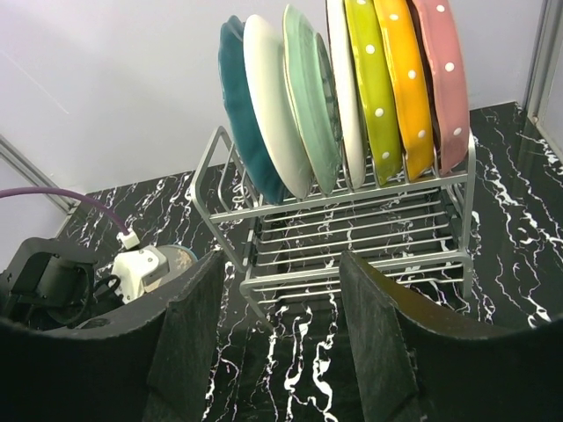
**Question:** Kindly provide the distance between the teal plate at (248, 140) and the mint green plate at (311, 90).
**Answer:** 72 mm

